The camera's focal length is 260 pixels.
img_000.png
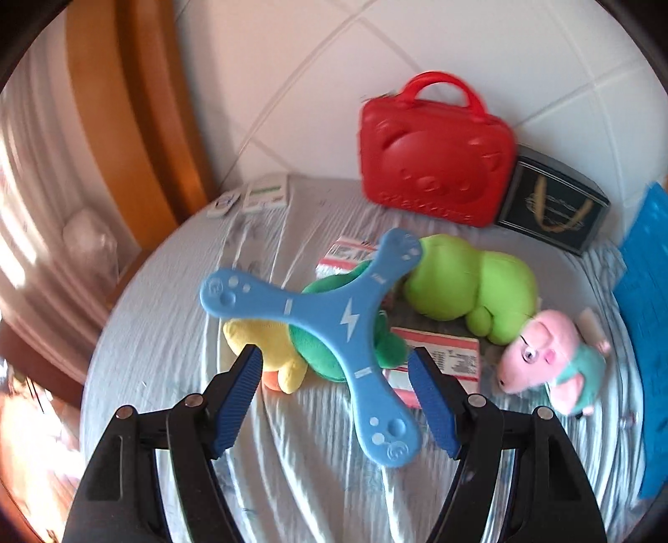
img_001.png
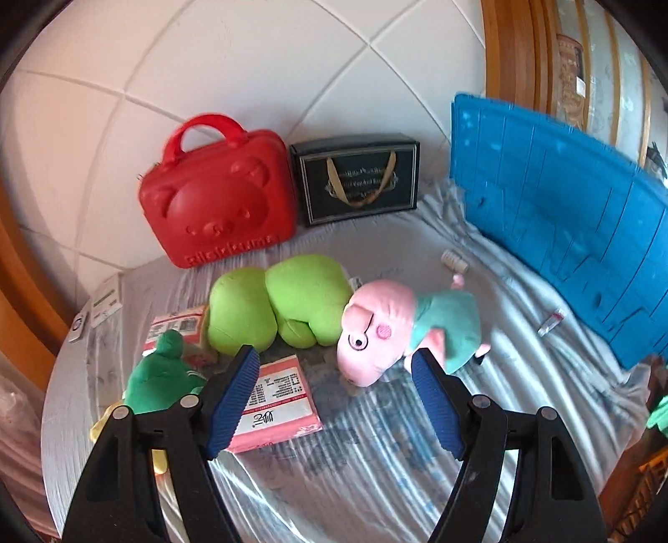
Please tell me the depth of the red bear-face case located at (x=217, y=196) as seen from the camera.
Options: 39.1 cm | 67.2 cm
39.1 cm
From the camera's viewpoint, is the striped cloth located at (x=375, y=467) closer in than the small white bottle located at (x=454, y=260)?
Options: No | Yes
Yes
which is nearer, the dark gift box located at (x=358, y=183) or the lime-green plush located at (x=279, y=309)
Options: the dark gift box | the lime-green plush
the lime-green plush
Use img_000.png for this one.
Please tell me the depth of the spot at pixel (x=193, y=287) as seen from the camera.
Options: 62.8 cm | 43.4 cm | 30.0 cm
43.4 cm
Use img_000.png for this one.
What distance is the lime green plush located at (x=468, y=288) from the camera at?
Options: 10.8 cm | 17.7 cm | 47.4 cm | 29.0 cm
29.0 cm
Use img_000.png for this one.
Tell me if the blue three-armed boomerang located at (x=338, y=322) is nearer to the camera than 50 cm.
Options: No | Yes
Yes
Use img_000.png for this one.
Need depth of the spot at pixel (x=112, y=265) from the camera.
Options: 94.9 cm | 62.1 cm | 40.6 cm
94.9 cm
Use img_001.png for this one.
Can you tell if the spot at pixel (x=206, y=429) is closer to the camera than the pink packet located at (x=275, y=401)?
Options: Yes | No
Yes
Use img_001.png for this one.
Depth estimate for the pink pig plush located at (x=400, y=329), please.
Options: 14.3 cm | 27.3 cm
27.3 cm
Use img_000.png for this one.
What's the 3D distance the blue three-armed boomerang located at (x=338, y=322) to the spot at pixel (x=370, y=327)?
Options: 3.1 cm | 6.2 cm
3.1 cm
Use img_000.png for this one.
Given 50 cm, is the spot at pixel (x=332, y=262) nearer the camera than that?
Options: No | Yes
Yes
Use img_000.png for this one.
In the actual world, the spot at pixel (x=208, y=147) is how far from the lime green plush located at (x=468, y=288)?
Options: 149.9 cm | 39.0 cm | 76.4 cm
76.4 cm
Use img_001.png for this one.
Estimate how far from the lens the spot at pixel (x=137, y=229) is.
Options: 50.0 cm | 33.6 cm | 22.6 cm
50.0 cm
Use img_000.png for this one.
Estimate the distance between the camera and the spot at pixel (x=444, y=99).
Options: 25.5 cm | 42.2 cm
42.2 cm
